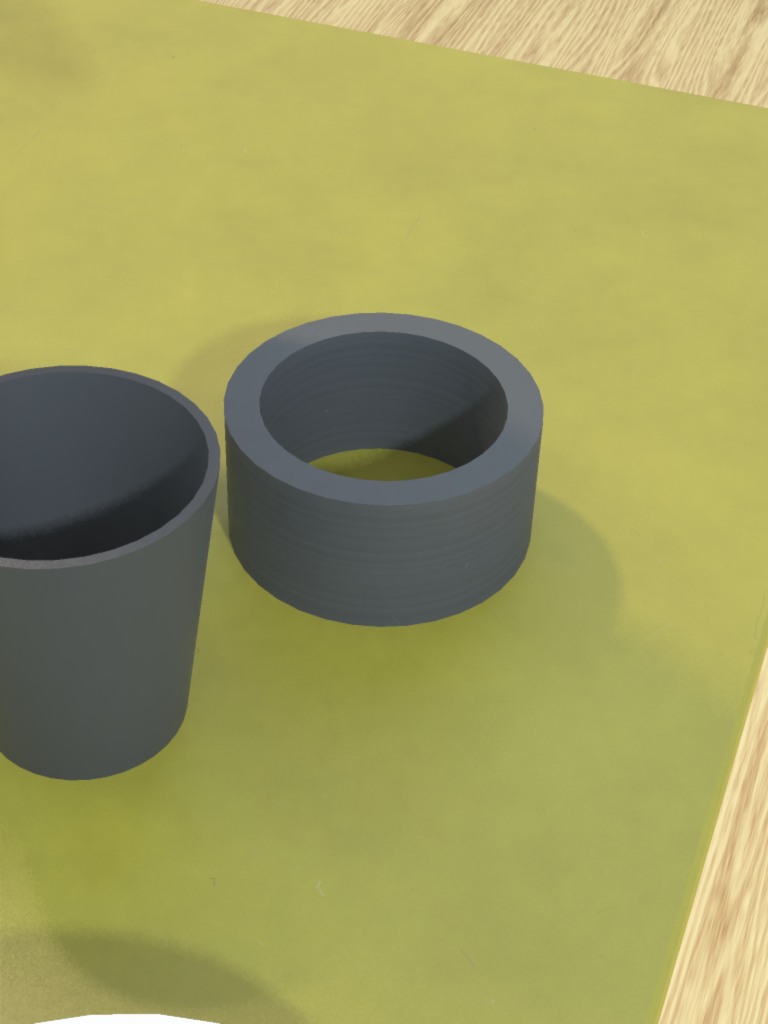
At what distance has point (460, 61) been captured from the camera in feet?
2.693

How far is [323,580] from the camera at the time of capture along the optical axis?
0.523 metres

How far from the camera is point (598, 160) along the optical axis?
0.753 m

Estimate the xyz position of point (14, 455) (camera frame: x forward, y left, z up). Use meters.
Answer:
(0.483, 0.101, 0.016)

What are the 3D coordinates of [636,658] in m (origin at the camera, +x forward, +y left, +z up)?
(0.524, -0.075, -0.044)

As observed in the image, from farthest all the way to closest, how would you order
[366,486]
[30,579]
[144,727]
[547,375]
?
[547,375] → [366,486] → [144,727] → [30,579]

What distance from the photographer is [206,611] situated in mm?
534

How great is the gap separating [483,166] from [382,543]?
0.287m

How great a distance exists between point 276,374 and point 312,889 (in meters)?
0.171

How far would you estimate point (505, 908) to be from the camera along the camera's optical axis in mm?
453

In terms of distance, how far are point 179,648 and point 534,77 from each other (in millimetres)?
436

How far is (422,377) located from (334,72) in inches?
11.20

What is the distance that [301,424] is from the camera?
0.577 m

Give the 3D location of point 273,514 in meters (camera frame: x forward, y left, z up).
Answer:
(0.518, 0.033, -0.001)

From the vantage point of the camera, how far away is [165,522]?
489 millimetres

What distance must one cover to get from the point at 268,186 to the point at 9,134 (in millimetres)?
120

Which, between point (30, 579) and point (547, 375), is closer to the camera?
point (30, 579)

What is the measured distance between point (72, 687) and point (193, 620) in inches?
1.49

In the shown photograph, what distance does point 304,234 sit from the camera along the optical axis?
27.59 inches

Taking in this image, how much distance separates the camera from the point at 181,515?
1.413ft

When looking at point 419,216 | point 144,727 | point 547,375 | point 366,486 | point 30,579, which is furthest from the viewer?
point 419,216

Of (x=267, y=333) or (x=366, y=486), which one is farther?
(x=267, y=333)

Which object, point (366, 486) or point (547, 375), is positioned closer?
point (366, 486)
